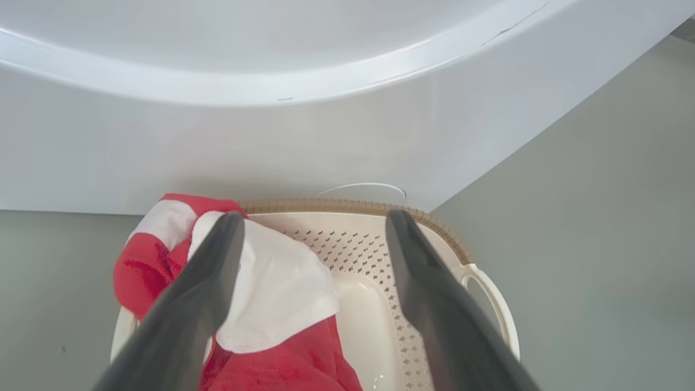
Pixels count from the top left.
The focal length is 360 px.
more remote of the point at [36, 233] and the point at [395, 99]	The point at [36, 233]
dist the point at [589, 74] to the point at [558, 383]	16.7 inches
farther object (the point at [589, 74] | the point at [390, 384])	The point at [390, 384]
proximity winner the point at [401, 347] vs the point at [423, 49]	The point at [423, 49]
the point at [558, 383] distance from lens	19.8 inches
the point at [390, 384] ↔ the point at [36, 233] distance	15.7 inches
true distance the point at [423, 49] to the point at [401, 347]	11.5 inches
